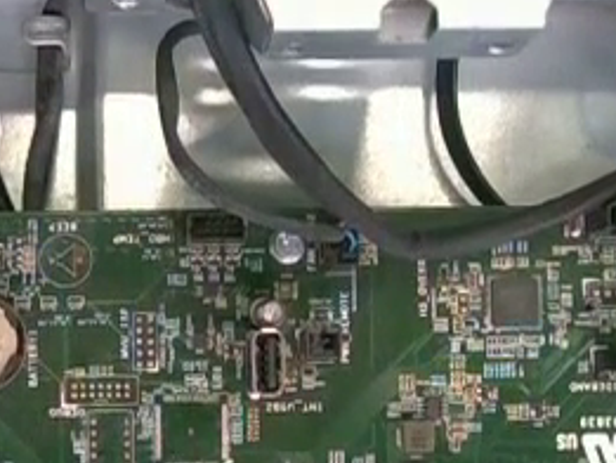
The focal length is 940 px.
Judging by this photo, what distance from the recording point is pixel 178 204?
0.750 ft

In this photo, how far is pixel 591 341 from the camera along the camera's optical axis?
0.732ft

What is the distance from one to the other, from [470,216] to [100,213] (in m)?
0.08

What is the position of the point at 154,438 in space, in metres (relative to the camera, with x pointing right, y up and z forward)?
(-0.034, -0.046, 0.205)

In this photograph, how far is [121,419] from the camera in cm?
20.5

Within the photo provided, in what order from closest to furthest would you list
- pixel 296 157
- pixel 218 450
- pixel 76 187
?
pixel 296 157, pixel 218 450, pixel 76 187

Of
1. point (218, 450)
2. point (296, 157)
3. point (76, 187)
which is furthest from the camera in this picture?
point (76, 187)

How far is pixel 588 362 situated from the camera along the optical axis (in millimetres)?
222

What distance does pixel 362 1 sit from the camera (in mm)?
142

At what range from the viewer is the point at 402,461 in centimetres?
21.2

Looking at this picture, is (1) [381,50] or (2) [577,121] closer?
(1) [381,50]

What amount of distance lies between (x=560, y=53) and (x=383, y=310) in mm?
81

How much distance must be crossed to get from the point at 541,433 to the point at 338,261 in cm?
6.0

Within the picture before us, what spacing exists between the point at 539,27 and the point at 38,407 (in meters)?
0.13

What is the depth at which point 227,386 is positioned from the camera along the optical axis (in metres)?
0.21

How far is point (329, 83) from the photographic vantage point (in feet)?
0.79

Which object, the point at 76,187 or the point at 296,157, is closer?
the point at 296,157

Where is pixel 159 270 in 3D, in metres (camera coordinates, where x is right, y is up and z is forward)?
(-0.034, -0.009, 0.212)

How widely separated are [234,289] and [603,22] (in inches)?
4.52

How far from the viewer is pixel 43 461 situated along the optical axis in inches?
7.91

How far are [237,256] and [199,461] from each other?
47 millimetres

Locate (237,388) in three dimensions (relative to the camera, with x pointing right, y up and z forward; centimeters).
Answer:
(-1.6, -3.5, 21.0)
